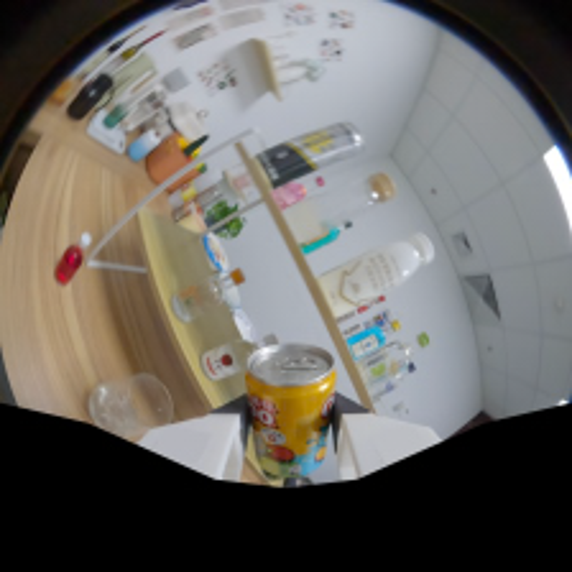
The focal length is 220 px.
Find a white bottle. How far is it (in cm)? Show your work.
Location: (379, 274)
Endpoints: (370, 254), (387, 289)
Span in pixels = √((387 - 370)² + (289 - 254)²) = 39 px
Actual span ≈ 4.2 cm
Distance from the camera = focal length · actual span / span in pixels = 220 · 4.2 / 39 = 23.7 cm
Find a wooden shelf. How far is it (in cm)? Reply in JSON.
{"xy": [287, 223], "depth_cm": 24.1}
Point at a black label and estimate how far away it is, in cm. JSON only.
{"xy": [307, 154], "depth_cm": 23.7}
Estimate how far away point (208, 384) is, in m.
0.24
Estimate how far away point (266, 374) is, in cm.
9.8
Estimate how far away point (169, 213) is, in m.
0.68
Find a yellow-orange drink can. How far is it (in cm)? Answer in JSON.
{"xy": [292, 407], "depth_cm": 9.0}
